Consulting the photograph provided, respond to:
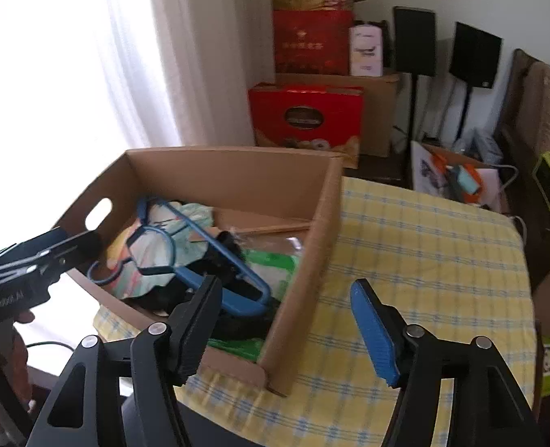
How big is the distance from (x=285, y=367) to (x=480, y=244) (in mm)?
331

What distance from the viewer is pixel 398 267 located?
28.7 centimetres

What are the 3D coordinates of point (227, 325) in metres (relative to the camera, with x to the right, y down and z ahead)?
(-0.047, 0.100, 0.229)

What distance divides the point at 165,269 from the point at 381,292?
25.6cm

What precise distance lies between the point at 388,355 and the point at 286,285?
0.21 meters

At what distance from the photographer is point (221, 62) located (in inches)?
17.67

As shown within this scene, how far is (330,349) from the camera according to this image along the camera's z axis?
9.12 inches

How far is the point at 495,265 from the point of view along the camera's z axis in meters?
0.25

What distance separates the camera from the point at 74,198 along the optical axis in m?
0.31

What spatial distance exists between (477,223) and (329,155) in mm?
281

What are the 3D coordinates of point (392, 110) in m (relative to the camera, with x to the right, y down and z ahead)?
(0.348, -0.335, 0.628)

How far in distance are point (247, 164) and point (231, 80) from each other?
12.30 inches

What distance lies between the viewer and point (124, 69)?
0.32 m

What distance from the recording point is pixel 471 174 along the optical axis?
0.60 metres

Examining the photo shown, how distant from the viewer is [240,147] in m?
0.31

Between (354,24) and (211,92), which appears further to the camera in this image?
(354,24)

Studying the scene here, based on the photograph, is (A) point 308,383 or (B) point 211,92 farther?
(B) point 211,92

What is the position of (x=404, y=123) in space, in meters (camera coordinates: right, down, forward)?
(0.545, -0.419, 0.888)

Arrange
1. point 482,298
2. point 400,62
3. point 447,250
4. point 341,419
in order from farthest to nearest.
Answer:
point 400,62 > point 447,250 > point 482,298 > point 341,419

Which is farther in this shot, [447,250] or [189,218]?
[189,218]

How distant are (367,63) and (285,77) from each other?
253 millimetres

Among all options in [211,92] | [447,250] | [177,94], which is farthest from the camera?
[211,92]

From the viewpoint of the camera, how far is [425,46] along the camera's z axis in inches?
19.97
